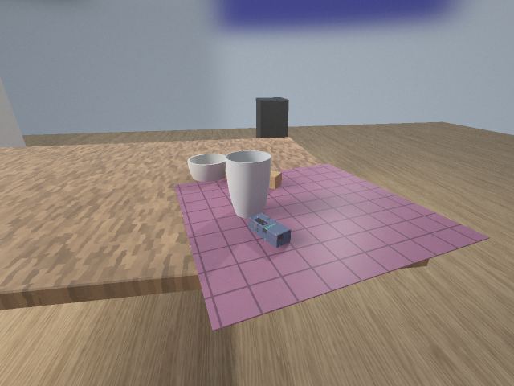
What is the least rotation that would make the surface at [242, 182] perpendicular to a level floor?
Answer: 3°
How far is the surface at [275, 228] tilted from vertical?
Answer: 89°
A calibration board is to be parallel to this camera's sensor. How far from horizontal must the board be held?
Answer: 66°
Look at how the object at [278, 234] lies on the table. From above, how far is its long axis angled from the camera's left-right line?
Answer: 52°
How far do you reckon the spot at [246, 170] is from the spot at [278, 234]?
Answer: 4.4 in
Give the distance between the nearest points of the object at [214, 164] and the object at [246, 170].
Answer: 5.5 in
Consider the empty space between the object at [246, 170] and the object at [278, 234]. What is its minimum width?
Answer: 0.7 in
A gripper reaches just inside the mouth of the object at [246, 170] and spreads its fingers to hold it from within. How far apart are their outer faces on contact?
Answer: 2.9 in
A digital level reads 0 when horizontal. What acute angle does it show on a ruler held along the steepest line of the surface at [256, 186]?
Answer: 86°
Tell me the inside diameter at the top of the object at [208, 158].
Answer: 3.6 in
